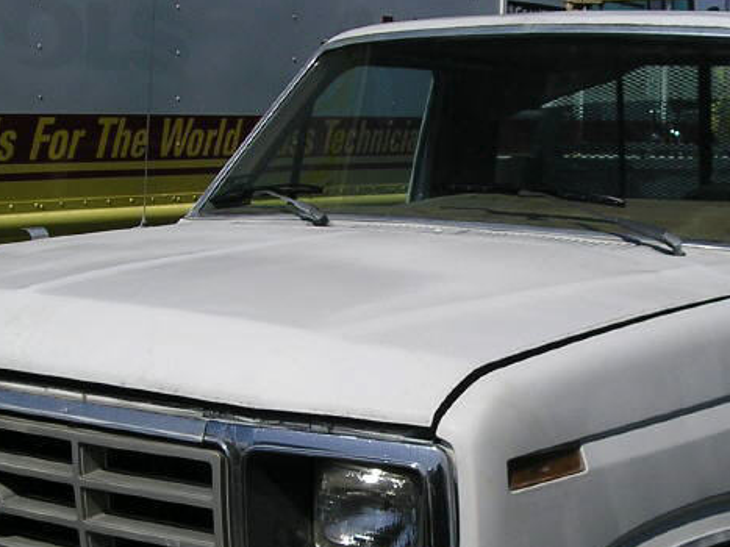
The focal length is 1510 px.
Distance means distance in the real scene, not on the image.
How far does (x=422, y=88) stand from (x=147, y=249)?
113cm

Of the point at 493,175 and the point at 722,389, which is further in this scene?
the point at 493,175

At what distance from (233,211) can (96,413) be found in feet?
5.70

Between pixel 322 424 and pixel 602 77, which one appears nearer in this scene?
pixel 322 424

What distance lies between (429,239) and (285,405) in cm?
129

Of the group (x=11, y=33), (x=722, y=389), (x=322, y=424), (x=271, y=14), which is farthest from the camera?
(x=271, y=14)

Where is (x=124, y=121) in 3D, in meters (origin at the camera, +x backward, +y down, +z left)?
(-6.07, -0.59, 0.93)

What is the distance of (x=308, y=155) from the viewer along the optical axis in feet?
14.5

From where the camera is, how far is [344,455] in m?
2.40

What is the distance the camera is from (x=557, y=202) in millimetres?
3870

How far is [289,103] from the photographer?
4537 millimetres

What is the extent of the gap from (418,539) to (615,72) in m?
1.91

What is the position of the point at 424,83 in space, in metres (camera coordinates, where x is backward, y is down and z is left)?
(-4.38, -0.54, -0.17)

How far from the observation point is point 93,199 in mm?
5946

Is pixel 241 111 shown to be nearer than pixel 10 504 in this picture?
No

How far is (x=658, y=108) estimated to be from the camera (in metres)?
3.88

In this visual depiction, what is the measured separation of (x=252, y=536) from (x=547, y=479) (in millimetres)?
495

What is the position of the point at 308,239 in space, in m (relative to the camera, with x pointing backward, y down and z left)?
(-3.72, -0.08, 0.14)

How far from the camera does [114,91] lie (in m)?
6.02

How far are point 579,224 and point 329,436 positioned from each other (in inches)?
57.5

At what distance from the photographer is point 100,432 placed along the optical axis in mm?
2650

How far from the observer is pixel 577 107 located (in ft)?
13.0

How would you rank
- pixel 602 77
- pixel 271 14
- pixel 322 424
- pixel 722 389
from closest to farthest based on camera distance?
pixel 322 424 → pixel 722 389 → pixel 602 77 → pixel 271 14
